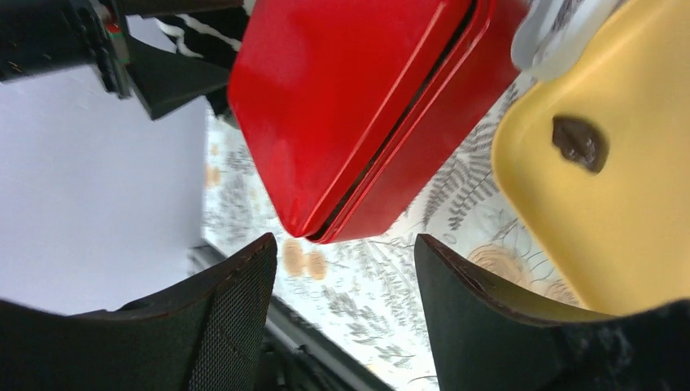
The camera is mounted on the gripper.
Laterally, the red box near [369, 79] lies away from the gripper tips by 11 mm to the right.
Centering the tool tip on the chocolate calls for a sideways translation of 106 mm to the right.
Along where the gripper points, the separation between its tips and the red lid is 102 mm.
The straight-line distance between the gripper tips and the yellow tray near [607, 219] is 121 mm.
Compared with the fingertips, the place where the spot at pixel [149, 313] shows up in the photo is lower.
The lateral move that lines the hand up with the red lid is 6 mm to the left.
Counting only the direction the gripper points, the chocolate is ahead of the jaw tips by 42 mm.
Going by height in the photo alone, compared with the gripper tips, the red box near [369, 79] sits higher.
